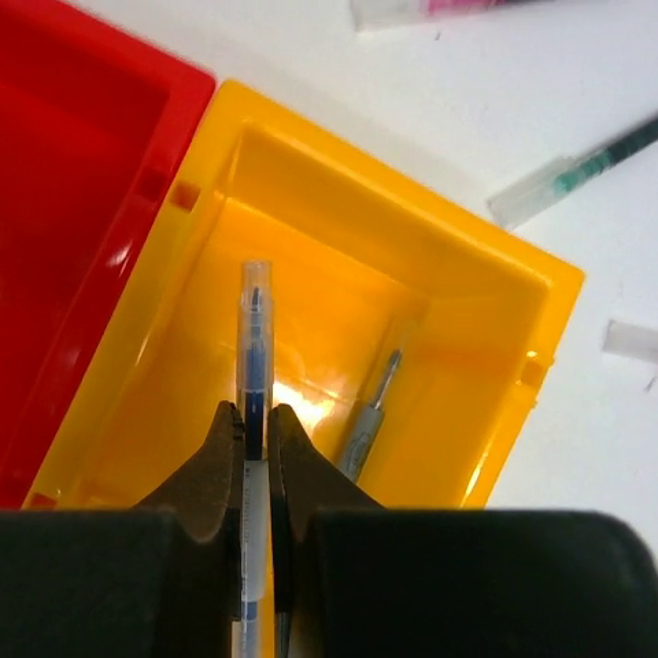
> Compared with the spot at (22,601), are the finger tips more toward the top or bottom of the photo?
top
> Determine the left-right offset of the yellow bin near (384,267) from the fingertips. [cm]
right by 5.1 cm
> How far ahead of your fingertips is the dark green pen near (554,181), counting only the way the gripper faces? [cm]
12.3 cm
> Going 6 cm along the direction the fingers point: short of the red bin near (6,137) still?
yes
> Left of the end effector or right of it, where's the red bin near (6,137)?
left
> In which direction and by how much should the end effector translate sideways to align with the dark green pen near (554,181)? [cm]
right by 13.1 cm
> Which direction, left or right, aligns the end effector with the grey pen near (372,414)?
right
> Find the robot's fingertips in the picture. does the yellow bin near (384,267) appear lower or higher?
higher
